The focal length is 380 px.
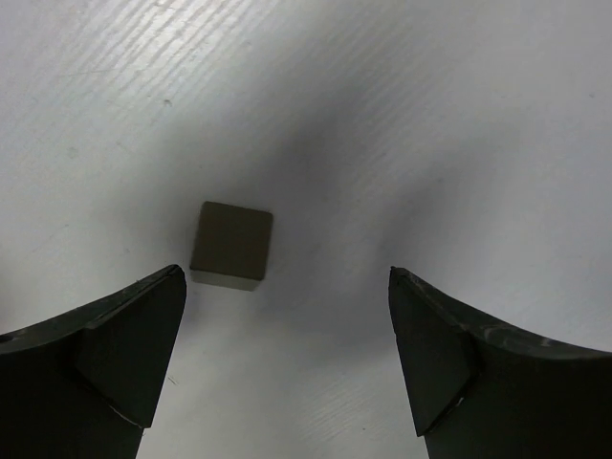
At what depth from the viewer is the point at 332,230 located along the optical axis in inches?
6.39

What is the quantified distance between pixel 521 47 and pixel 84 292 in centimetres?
20.2

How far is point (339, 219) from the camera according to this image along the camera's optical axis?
0.525 ft

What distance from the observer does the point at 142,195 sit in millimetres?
148

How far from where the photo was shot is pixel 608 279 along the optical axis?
0.189 m

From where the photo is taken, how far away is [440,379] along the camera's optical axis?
9.4 cm

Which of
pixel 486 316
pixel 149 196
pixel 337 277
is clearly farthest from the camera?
pixel 337 277

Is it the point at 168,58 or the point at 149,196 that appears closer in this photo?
the point at 168,58

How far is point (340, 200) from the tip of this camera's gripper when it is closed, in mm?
39

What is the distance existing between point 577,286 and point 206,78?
0.658ft

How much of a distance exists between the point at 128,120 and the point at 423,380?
13.1 centimetres

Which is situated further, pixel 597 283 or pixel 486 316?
pixel 597 283

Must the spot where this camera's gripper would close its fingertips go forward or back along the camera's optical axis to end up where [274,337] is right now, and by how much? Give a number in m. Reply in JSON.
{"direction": "forward", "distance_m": 0.037}

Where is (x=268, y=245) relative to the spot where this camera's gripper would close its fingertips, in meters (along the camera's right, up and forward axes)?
(-0.007, 0.012, 0.003)

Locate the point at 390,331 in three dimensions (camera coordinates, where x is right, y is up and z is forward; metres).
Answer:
(0.047, -0.050, 0.192)

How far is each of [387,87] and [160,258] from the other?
115 millimetres

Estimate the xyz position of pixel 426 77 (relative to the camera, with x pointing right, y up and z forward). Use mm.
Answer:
(47, 57, 137)

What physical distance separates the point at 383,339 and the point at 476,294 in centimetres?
5.2

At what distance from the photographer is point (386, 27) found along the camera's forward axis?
5.04 inches

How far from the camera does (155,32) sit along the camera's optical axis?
12.3 cm

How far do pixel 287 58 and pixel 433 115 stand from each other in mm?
59

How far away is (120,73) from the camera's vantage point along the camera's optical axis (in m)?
0.127

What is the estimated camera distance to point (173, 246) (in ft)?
0.522

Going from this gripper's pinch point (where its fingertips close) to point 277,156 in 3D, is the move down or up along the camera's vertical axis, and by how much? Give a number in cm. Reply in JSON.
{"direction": "up", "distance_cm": 4.6}

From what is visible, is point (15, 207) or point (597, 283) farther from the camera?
point (597, 283)

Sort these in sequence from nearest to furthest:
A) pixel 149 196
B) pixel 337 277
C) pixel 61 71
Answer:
pixel 61 71
pixel 149 196
pixel 337 277

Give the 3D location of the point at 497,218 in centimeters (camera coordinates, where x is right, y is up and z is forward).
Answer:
(8.9, 0.7, 16.6)
